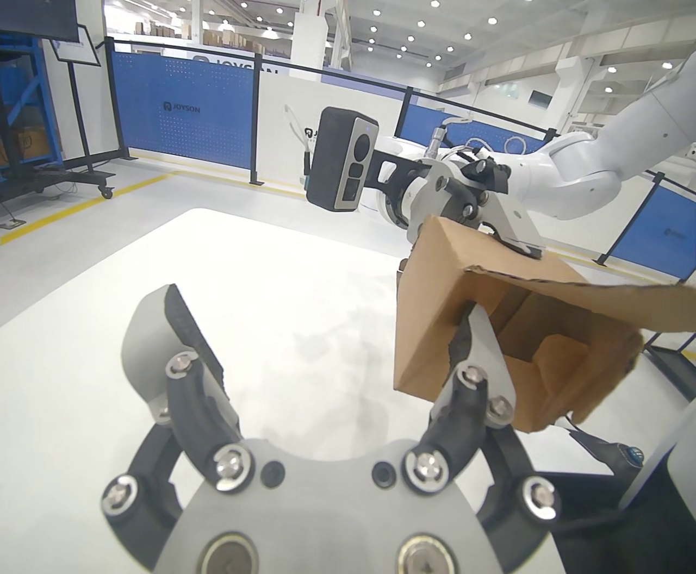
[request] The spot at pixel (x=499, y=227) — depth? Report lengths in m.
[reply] 0.150 meters
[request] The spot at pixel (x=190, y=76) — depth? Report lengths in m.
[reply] 2.395 meters
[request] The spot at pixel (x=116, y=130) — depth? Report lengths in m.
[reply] 2.689 meters
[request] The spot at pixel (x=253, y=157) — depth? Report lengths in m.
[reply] 2.780 meters
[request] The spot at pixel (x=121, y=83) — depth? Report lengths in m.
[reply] 2.448 meters
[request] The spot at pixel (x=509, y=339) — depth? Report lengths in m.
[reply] 0.142 meters
